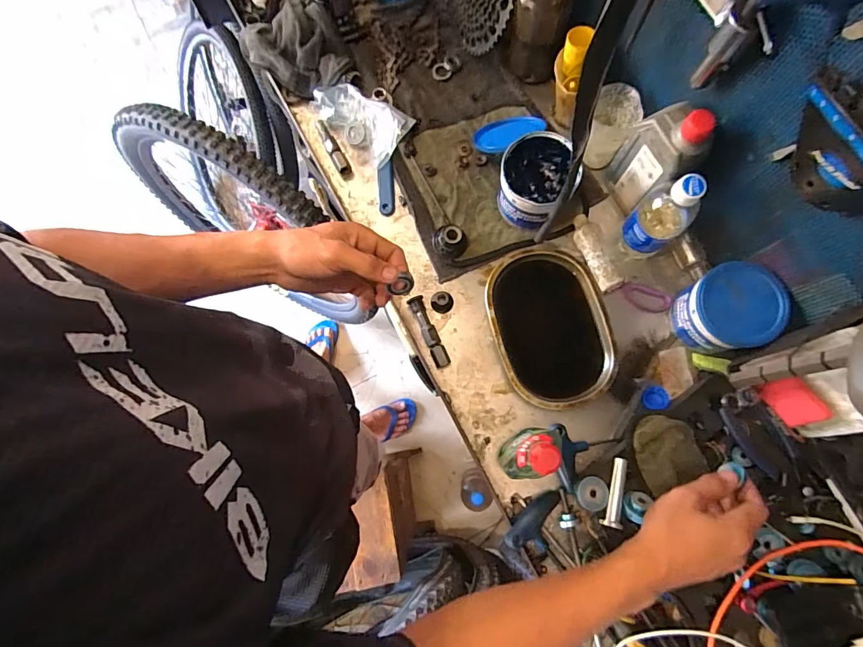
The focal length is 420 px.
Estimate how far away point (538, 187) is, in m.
0.542
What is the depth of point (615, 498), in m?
0.474
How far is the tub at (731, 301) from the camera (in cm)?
54.2
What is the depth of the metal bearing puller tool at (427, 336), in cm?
58.2
